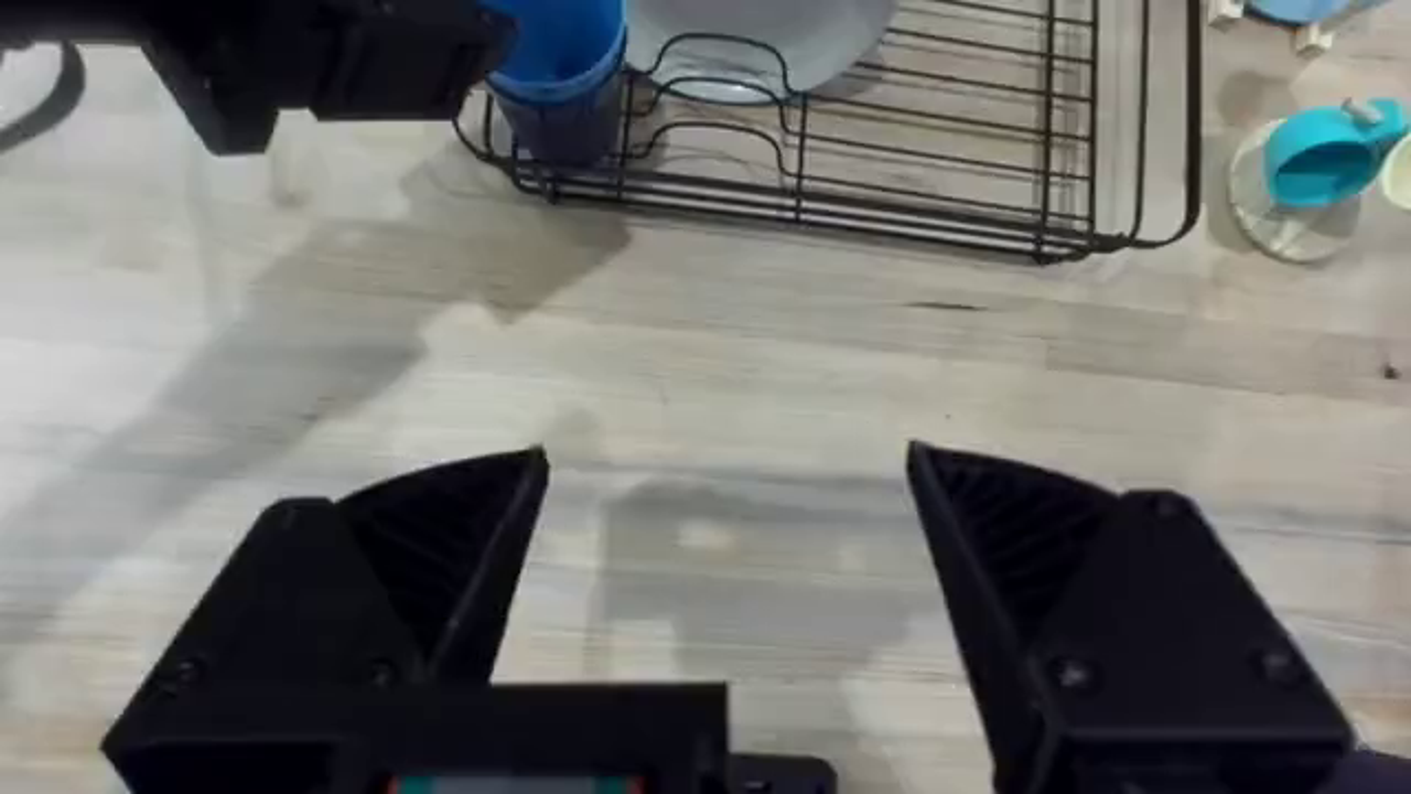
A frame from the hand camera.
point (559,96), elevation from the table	138 millimeters
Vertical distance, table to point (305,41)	269 millimeters
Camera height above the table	486 millimeters
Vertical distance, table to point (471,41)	243 millimeters
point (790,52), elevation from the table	36 millimeters
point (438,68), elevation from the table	240 millimeters
